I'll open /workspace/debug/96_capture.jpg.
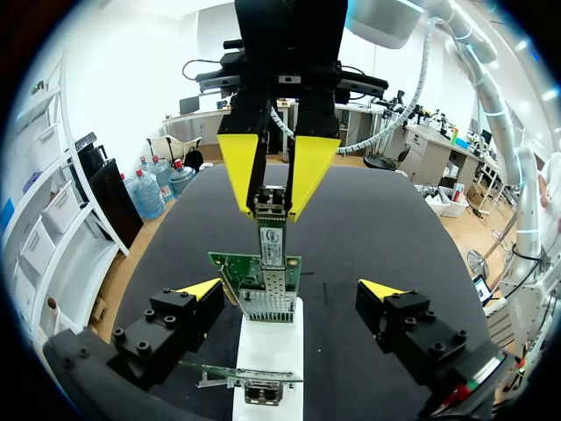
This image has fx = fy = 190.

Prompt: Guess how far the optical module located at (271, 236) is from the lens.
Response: Around 11.2 centimetres.

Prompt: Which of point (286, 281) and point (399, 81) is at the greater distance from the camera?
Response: Point (399, 81).

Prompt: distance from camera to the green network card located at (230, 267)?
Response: Around 12.7 centimetres.

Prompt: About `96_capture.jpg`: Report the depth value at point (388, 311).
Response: Around 6.8 centimetres.

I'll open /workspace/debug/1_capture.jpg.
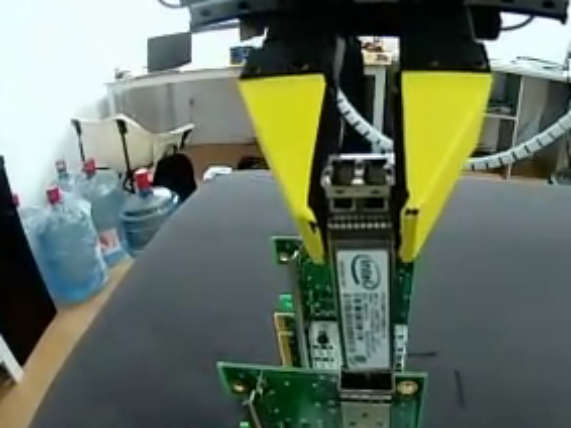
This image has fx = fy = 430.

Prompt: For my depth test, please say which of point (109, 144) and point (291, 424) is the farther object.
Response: Point (109, 144).

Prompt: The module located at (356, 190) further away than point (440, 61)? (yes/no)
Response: No.

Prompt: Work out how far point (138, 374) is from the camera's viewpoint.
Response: Around 32.7 centimetres.

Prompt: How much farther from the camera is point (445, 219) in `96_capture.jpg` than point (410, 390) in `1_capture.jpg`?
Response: 135.3 centimetres.

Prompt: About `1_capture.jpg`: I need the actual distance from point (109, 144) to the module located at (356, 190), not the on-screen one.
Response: Around 209.8 centimetres.

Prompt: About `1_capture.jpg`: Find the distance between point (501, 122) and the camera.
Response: Around 244.6 centimetres.

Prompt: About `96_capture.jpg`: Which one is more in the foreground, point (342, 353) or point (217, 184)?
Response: Point (342, 353).

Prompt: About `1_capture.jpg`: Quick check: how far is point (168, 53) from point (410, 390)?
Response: Around 279.0 centimetres.

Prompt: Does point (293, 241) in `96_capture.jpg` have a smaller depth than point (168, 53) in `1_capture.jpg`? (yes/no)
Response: Yes.

